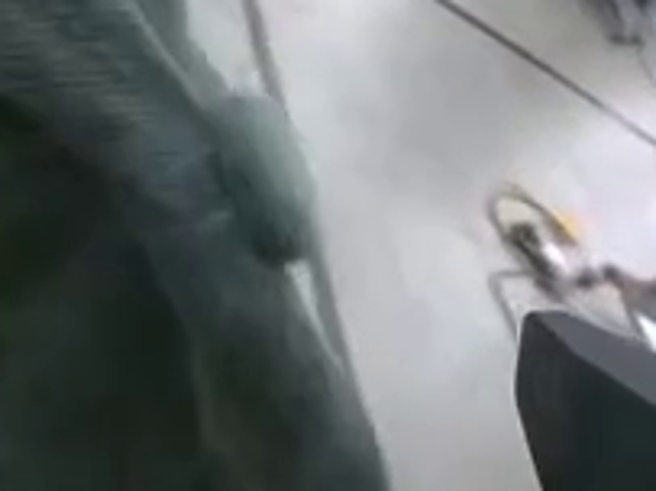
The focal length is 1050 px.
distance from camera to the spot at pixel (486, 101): 397 cm
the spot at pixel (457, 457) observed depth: 267 cm
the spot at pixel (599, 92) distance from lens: 500 cm
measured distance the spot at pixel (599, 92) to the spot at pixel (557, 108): 55 cm
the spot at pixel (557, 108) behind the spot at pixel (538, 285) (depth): 105 cm
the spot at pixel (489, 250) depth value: 336 cm
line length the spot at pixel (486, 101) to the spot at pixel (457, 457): 169 cm
